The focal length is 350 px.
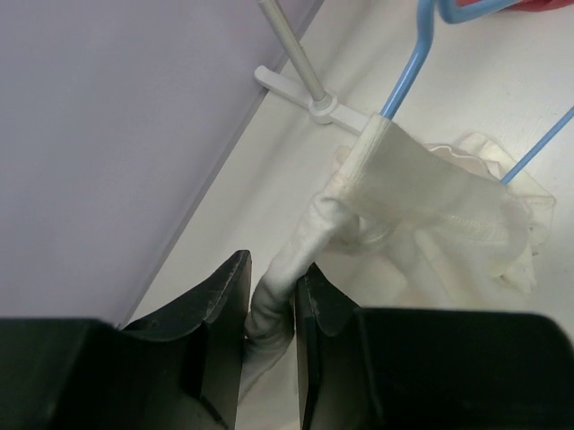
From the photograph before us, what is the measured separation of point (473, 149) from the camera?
1.670ft

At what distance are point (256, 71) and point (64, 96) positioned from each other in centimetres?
36.8

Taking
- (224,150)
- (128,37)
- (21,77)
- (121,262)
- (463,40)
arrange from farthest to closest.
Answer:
1. (224,150)
2. (121,262)
3. (463,40)
4. (128,37)
5. (21,77)

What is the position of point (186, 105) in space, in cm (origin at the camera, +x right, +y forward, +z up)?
(-17.5, 62.8, 20.7)

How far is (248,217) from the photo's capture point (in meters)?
0.66

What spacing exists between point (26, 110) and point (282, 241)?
41.3 cm

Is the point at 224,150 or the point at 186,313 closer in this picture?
the point at 186,313

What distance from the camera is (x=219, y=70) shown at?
0.65 m

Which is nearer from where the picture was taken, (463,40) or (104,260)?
(463,40)

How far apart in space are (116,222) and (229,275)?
58.9 centimetres

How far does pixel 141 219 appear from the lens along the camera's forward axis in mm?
665

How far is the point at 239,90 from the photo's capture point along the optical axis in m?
0.70

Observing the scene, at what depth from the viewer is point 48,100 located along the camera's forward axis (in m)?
0.46

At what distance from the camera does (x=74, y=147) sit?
20.32 inches

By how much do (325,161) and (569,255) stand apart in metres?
0.37

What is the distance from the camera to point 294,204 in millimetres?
626

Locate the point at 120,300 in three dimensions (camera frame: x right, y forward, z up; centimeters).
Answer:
(-33.5, 71.7, -16.5)

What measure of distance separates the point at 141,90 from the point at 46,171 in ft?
0.61

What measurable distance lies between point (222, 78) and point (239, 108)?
3.01 inches

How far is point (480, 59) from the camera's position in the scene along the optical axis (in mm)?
547

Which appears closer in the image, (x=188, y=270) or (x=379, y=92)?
(x=379, y=92)

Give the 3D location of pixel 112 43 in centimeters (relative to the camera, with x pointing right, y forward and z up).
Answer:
(-24.2, 49.2, 25.1)

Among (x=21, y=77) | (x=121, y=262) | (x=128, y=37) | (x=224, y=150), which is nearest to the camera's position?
(x=21, y=77)
